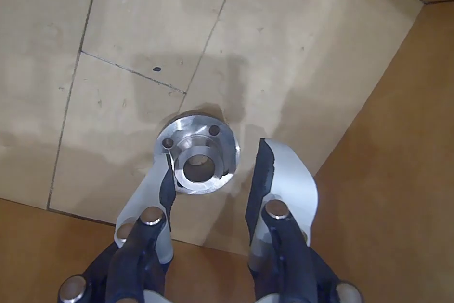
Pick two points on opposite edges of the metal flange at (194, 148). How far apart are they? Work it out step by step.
True size: about 5.3 cm
Endpoints: (171, 120), (223, 184)
Size in the image = sqrt((223 - 171)^2 + (184 - 120)^2) = 82 px
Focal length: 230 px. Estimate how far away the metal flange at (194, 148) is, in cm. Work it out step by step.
Depth = focal length * true size / size in the image = 230 * 5.3 / 82 = 14.9 cm
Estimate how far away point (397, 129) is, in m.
0.133
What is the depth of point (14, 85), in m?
0.126
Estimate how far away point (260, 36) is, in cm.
13.3
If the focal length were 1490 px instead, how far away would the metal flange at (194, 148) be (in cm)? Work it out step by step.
Depth = focal length * true size / size in the image = 1490 * 5.3 / 82 = 96.3 cm
